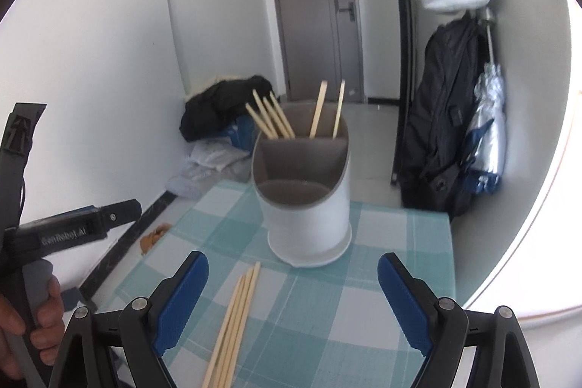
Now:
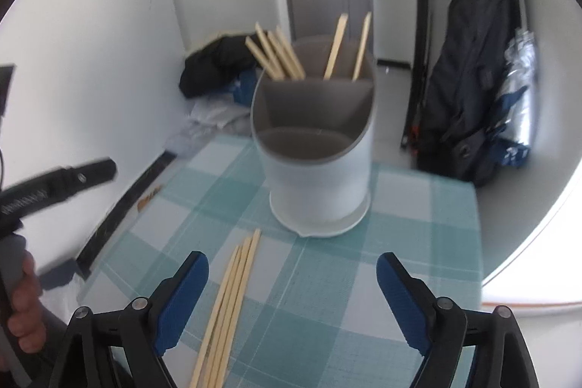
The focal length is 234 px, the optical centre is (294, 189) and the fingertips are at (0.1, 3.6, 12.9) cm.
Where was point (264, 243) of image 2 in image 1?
[263, 274]
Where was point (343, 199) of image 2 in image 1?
[328, 235]
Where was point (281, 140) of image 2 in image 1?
[276, 190]
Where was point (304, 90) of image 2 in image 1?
[294, 147]
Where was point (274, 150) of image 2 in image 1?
[271, 198]
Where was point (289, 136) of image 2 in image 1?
[282, 186]
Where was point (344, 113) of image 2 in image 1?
[325, 166]
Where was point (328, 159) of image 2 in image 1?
[314, 203]
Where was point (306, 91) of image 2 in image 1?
[295, 148]
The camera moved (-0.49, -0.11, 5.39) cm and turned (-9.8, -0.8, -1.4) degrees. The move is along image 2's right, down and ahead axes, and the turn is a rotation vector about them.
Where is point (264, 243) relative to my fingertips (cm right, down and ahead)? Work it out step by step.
Match in image 1: (263, 274)
Lens distortion: too large to triangulate
Estimated depth ≈ 24.8 cm
Right of the camera ≈ -3.3 cm
Down from the camera ≈ 5.9 cm
From the fingertips = (right, down, depth) − fingertips = (-3.3, 5.9, 24.8) − (0.1, 3.6, 12.9) = (-3.4, 2.3, 11.9) cm
If I closed now, would that point be between the fingertips? no
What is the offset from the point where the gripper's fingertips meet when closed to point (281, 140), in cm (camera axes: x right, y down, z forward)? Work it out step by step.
Match in image 1: (276, 190)
Lens distortion: small
Without the rotation = (276, 190) rotated by (9.8, 0.8, 1.4) degrees = (280, 149)
Parallax in y = 149 − 140 = 9 px, too small to triangulate
Estimated depth ≈ 19.4 cm
Right of the camera = (x − centre x) × depth / focal length = (281 − 294) × 19.4 / 234 = -1.1 cm
Down from the camera = (y − centre y) × depth / focal length = (140 − 189) × 19.4 / 234 = -4.1 cm
From the fingertips = (right, down, depth) − fingertips = (-1.1, -4.1, 19.4) − (0.1, 3.6, 12.9) = (-1.2, -7.7, 6.5) cm
If I closed now, would that point be between the fingertips? no
